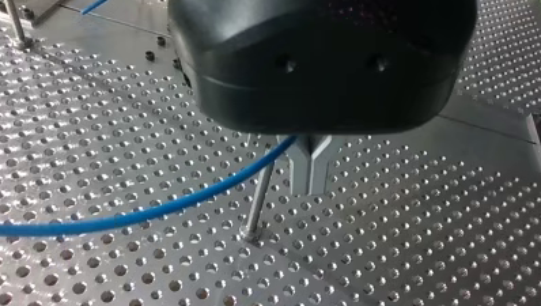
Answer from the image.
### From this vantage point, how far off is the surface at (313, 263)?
About 32.4 centimeters from the camera.

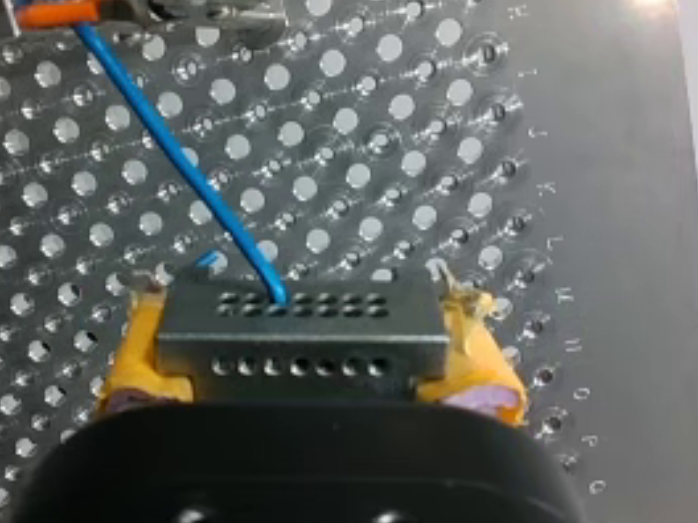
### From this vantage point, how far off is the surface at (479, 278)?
About 29.7 centimeters from the camera.

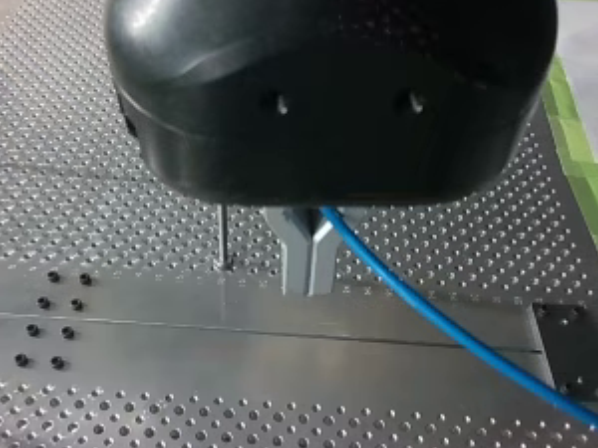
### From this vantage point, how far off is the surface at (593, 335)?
About 56.2 centimeters from the camera.

